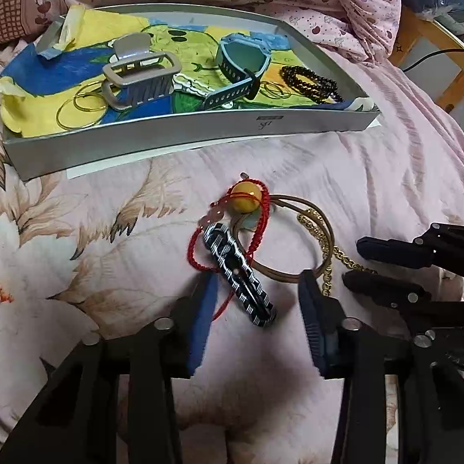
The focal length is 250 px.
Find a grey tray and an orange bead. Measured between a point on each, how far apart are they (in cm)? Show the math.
Grey tray: at (185, 128), depth ≈ 14.6 cm
Orange bead: at (241, 204), depth ≈ 13.4 cm
Difference in the image plane ≈ 6.1 cm
Depth difference = 14.6 − 13.4 = 1.2 cm
Straight-line distance = √(difference in the image plane² + depth difference²) = √(6.1² + 1.2²) = 6.2 cm
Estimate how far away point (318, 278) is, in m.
0.145
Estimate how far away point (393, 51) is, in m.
0.480
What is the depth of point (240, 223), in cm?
13.9
